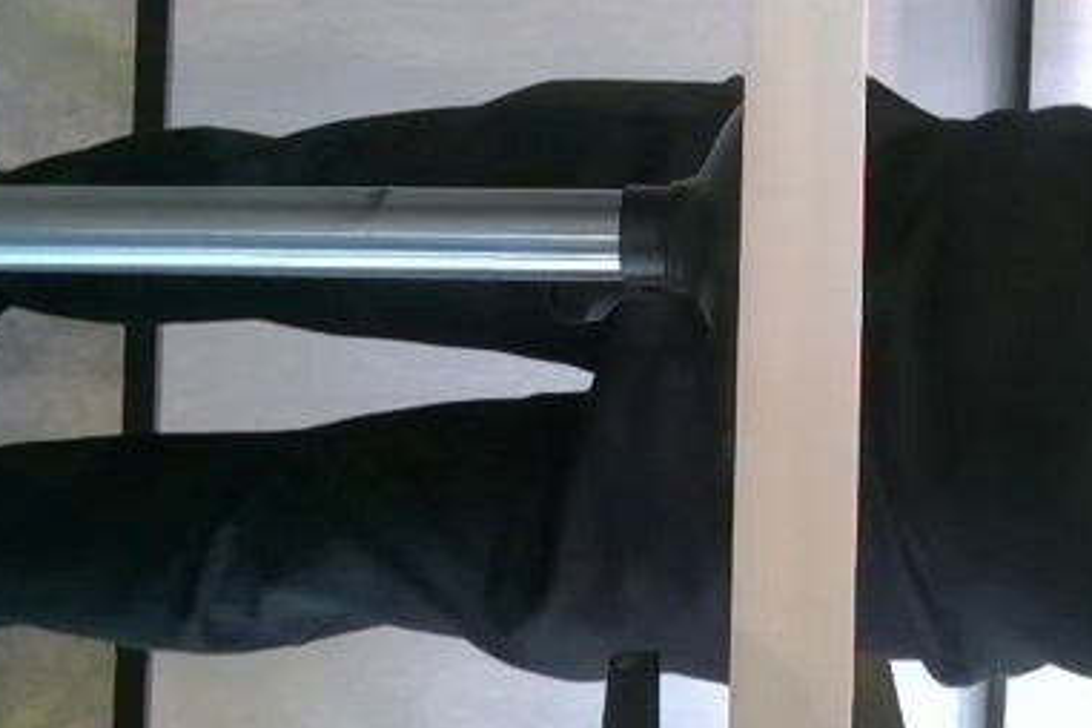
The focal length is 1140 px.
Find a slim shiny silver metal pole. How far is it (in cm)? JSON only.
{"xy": [296, 233], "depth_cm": 36.1}
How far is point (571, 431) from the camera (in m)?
0.67
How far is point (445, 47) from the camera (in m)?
1.26
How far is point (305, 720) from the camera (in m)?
1.28
